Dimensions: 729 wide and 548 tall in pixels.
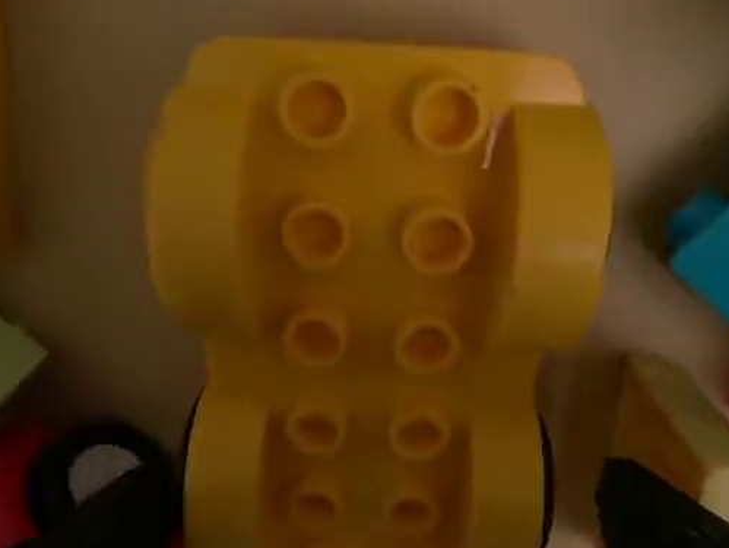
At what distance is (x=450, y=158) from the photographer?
0.071 m

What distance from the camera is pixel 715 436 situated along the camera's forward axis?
8.6 centimetres

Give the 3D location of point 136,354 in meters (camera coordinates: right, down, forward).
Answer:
(-0.045, 0.016, 0.114)

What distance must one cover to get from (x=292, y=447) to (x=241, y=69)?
0.056 meters

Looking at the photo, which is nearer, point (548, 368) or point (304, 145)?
point (304, 145)

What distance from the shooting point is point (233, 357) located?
0.087 meters

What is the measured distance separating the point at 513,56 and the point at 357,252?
0.106 ft

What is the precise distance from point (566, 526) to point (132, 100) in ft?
0.399

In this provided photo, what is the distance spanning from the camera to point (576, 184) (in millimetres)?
67

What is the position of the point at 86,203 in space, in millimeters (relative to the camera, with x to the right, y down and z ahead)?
(-50, -12, 103)

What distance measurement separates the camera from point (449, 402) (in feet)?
0.283

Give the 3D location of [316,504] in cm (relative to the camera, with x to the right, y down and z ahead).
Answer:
(-0.8, 3.8, 9.2)

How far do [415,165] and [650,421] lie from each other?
62 millimetres

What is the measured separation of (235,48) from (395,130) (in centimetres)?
2.4

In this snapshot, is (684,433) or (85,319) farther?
(85,319)

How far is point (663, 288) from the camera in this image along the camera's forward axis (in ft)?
0.330

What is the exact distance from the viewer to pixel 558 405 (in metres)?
0.110

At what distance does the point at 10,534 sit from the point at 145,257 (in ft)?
0.172

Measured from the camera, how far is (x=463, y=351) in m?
0.082

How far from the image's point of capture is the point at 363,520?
0.305 ft
